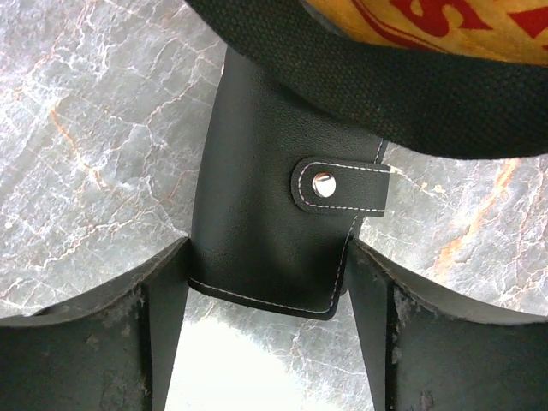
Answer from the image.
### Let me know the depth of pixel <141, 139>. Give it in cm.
Maybe 15.3 cm.

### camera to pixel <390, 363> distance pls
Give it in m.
0.096 m, roughly.

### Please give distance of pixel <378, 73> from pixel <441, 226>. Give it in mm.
Close to 89 mm.

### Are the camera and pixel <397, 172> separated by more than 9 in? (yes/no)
No

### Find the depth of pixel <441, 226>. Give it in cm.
Somewhere near 16.0 cm.

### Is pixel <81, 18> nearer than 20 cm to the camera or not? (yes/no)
Yes

